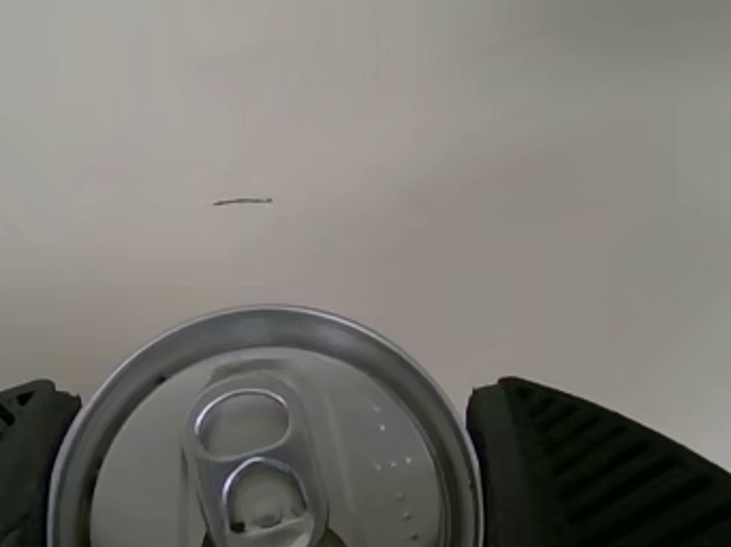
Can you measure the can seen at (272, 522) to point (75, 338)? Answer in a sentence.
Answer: A straight line from the can seen at (272, 522) to point (75, 338) would be 22.0 cm long.
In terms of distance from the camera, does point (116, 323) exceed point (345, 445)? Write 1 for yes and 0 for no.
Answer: 1
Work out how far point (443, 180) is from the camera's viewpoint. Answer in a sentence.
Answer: The z-distance from the camera to point (443, 180) is 34.2 cm.
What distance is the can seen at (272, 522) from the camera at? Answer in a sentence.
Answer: The distance between the camera and the can seen at (272, 522) comes out to 10.1 cm.
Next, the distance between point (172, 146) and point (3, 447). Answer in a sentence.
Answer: The straight-line distance between point (172, 146) and point (3, 447) is 24.4 cm.
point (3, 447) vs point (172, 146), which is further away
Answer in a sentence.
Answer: Comparing point (172, 146) and point (3, 447), the more distant object is point (172, 146).
